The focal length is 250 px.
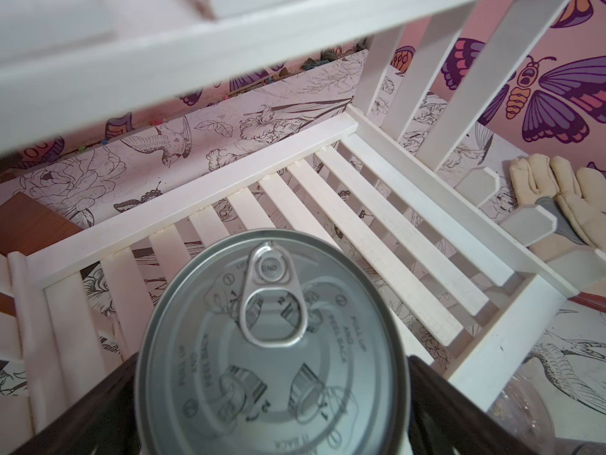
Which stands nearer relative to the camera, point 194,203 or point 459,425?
point 459,425

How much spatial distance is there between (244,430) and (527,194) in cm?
50.7

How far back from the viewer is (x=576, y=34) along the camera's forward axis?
422 millimetres

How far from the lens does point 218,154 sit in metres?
0.39

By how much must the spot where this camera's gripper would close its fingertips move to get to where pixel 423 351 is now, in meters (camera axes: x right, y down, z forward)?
(0.079, 0.019, 0.062)

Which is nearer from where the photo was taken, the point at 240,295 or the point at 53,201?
the point at 240,295

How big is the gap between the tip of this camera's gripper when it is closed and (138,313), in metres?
0.10

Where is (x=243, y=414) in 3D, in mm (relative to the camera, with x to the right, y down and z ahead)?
(-15, 44, 64)

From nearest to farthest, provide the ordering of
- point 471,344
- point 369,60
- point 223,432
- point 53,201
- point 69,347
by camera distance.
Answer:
point 223,432, point 69,347, point 471,344, point 369,60, point 53,201

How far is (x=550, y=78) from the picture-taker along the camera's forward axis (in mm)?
462

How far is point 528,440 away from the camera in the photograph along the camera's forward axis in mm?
210

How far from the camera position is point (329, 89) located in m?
0.52

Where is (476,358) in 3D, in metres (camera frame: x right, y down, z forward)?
(0.095, 0.067, 0.152)

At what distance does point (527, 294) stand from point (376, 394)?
162mm

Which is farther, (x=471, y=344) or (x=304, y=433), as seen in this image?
(x=471, y=344)

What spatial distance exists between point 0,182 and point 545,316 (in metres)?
0.60

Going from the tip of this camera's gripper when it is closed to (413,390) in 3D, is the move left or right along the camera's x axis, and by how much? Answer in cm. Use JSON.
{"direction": "right", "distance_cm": 4.7}

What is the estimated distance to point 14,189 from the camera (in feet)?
1.01

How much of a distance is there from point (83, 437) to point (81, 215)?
348 millimetres

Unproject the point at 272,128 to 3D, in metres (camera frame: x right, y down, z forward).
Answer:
(-0.056, -0.161, 0.436)

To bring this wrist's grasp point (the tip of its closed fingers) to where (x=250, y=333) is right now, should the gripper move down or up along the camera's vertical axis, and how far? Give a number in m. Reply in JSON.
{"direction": "up", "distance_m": 0.020}

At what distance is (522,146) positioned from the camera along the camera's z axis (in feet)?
1.75

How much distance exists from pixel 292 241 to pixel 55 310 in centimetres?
15.6

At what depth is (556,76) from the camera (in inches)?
17.96

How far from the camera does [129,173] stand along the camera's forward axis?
0.35 meters

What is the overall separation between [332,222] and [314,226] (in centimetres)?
1.7

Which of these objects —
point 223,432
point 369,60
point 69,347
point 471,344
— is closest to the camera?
point 223,432
